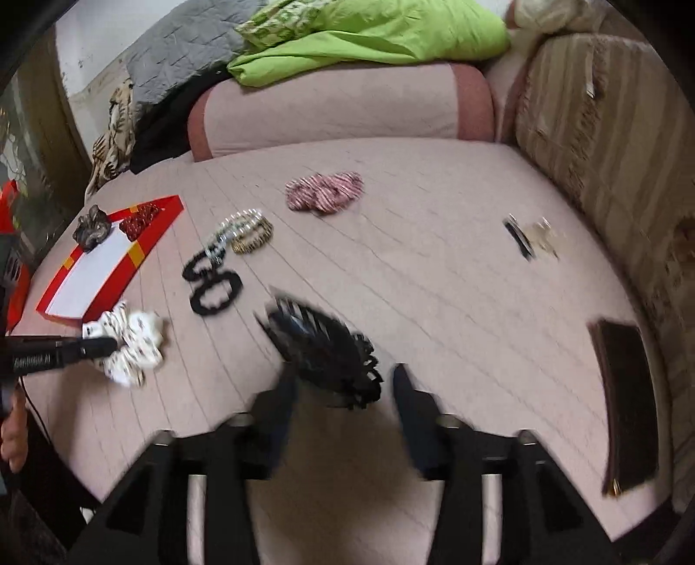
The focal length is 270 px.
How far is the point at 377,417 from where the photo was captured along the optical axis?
0.156 m

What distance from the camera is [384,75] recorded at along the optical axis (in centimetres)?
43.0

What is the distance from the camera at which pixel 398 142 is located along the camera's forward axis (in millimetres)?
461

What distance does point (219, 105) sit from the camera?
0.496 m

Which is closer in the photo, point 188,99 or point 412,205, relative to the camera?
point 412,205

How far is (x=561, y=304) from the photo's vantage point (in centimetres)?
18.7

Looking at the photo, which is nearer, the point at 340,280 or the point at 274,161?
the point at 340,280

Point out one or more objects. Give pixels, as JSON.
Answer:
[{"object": "grey quilted blanket", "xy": [181, 51]}]

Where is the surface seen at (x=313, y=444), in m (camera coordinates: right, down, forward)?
(-0.018, 0.091, 0.149)

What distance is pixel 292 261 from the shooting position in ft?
0.870

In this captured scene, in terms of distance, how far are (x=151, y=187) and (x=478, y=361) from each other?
751 mm

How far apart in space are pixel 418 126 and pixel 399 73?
5.46 inches

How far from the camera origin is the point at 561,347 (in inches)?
6.29

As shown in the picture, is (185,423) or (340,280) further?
(340,280)

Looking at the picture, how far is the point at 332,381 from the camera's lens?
12.8 centimetres

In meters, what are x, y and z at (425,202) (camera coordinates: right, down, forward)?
(0.101, -0.120, 0.305)

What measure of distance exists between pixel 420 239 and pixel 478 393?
16.6cm

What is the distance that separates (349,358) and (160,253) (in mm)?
331
